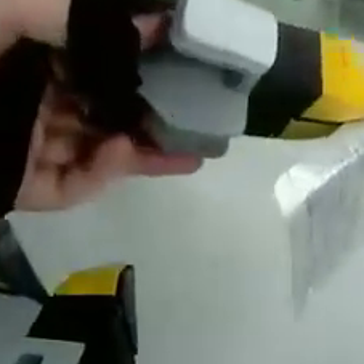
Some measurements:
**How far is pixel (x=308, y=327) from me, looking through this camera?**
26.7 cm.

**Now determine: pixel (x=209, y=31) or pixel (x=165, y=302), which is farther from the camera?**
Pixel (x=165, y=302).

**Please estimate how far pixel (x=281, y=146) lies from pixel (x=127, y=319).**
44.9 cm.

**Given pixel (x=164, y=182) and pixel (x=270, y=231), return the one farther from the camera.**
Pixel (x=164, y=182).

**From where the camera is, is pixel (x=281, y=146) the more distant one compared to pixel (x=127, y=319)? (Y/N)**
Y.

